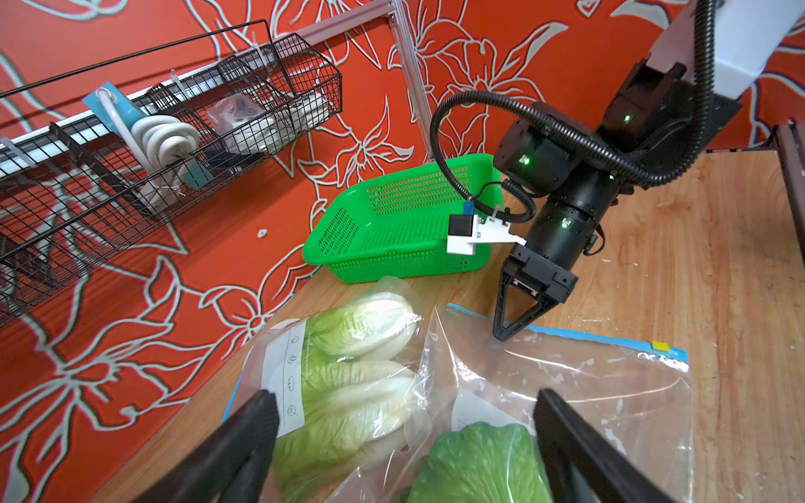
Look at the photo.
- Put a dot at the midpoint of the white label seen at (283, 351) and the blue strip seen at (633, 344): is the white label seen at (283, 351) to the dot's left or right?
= left
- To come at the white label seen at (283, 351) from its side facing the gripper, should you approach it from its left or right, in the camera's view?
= right
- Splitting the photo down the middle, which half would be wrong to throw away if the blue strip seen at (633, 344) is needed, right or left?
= right
